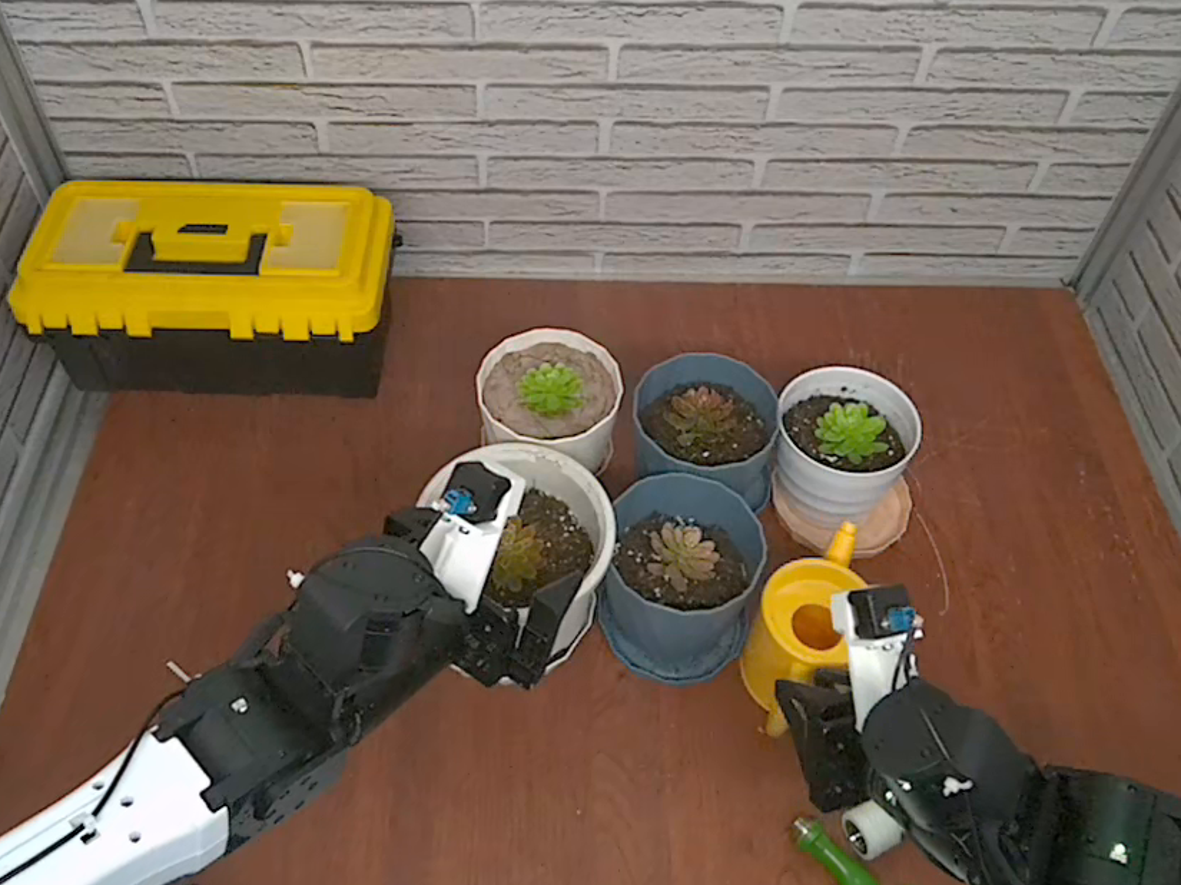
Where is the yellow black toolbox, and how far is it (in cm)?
(281, 291), 102.2 cm
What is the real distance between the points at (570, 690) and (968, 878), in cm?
39.2
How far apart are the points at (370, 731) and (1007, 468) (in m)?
0.76
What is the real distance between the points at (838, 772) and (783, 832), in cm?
19.9
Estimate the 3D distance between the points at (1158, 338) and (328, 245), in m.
0.89
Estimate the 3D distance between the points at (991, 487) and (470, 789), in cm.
59.8
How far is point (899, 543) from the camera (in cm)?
100.9
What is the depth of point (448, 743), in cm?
89.4
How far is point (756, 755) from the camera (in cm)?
87.7
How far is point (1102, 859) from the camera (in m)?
0.54
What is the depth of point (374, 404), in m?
1.11
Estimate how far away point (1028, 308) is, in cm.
121.9
